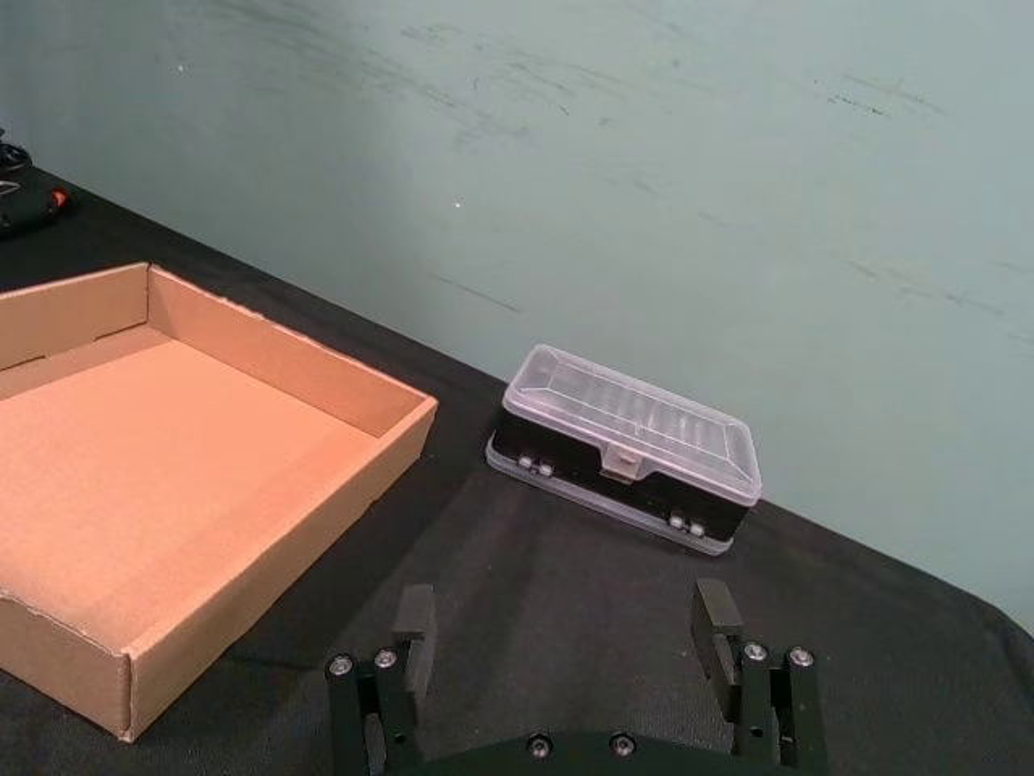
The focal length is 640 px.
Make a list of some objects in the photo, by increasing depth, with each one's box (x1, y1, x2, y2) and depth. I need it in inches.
cardboard box tray: [0, 265, 436, 740]; 12.0 in
clear plastic storage box: [486, 344, 761, 555]; 14.0 in

